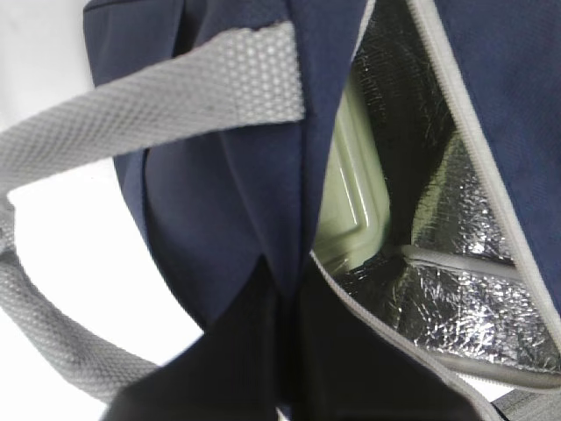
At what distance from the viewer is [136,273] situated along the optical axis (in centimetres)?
28.8

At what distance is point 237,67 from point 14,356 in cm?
28.3

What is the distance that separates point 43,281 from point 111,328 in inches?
2.08

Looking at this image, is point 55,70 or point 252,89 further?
point 55,70

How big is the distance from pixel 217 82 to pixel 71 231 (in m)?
0.232

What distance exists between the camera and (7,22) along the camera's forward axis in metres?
0.249

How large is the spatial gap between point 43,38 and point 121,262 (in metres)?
0.143

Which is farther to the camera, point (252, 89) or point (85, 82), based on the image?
point (85, 82)

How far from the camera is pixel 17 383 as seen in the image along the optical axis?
0.278 m

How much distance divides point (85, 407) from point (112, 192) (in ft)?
0.481

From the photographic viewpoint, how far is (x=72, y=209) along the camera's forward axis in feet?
0.893

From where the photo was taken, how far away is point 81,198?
0.273 metres

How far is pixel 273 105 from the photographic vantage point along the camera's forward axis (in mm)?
82

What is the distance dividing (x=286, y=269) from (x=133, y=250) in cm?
21.9

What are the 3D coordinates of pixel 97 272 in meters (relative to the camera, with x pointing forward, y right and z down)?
(0.281, -0.118, 0.049)

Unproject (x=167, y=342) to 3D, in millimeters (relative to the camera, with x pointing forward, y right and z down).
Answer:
(300, -78, 101)

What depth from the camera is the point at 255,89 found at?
0.264ft

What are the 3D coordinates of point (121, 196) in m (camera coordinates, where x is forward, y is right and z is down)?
(0.275, -0.101, 0.000)

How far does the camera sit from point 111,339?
290 millimetres

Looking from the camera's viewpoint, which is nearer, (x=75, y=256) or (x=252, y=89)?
(x=252, y=89)

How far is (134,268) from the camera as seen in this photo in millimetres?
287
